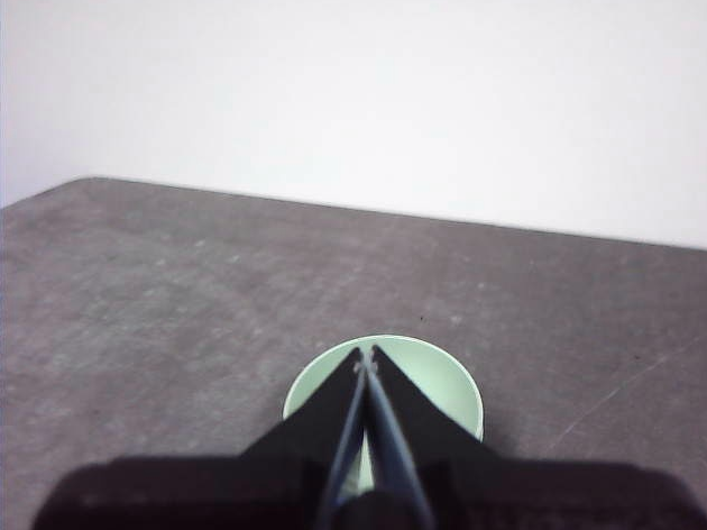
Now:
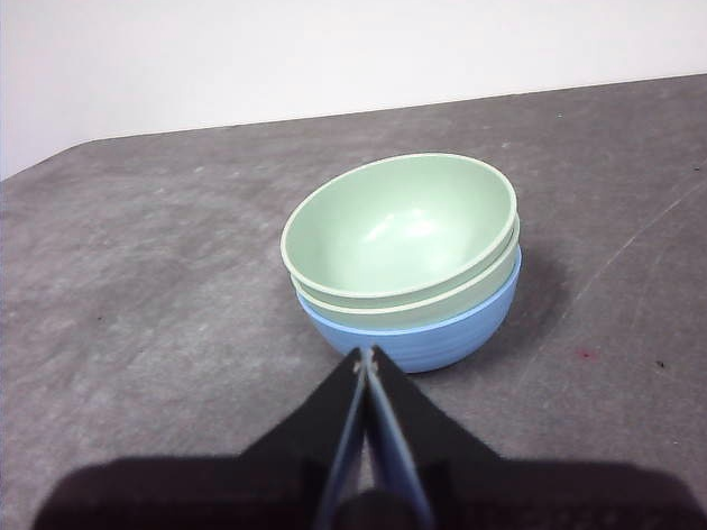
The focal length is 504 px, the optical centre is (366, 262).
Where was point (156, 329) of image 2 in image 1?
[149, 438]
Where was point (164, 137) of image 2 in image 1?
[168, 192]
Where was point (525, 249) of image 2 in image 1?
[485, 416]
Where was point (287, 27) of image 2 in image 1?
[304, 125]
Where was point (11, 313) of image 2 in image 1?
[10, 387]
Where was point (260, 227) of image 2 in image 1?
[254, 332]
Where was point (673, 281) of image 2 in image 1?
hidden
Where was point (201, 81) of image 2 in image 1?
[214, 150]
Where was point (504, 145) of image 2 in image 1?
[480, 285]
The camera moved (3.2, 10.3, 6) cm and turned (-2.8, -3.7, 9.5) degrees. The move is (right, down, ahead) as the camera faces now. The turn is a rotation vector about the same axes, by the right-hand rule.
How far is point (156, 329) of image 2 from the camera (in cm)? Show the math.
In image 1: (149, 438)
Lens distortion: small
Without the rotation = (149, 438) rotated by (2.8, 3.7, -9.5) degrees = (218, 436)
Shift in y = 436 - 329 = 107 px
Pixels from centre = 436 - 262 = 174 px
Depth = (focal length · move down - pixels from centre · move ahead) / shift = (504 · 10.3 - 174 · 6) / 107 = (5191.2 - 1044) / 107 = 4147.2 / 107 = 38.8 cm
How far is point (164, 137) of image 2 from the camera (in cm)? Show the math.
In image 1: (168, 192)
Lens distortion: small
Without the rotation = (168, 192) rotated by (2.8, 3.7, -9.5) degrees = (193, 199)
Shift in y = 199 - 137 = 62 px
Pixels from centre = 199 - 262 = -63 px
Depth = (focal length · move down - pixels from centre · move ahead) / shift = (504 · 10.3 - (-63) · 6) / 62 = (5191.2 - (-378)) / 62 = 5569.2 / 62 = 89.8 cm
